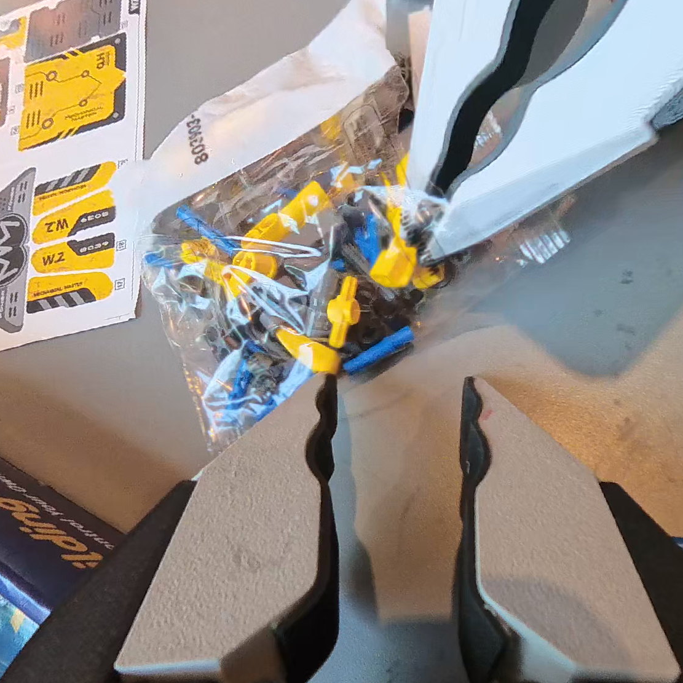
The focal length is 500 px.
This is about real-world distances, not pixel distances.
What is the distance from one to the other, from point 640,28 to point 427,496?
0.386ft

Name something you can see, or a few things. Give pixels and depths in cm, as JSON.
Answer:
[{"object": "sticker sheet", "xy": [22, 169], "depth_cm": 25.9}]

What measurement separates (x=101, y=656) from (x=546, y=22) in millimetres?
164

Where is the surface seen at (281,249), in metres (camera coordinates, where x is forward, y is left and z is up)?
(0.166, 0.017, 0.026)

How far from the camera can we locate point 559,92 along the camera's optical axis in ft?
0.367

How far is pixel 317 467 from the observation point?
10.1cm

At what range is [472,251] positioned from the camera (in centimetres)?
16.7

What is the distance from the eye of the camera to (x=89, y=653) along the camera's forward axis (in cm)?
6.3

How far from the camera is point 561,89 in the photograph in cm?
11.2

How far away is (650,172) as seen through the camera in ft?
0.527

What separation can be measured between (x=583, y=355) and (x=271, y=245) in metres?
0.102

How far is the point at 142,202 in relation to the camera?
19.0 centimetres

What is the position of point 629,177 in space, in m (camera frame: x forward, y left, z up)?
(0.162, -0.095, 0.052)

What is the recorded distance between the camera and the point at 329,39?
0.192m
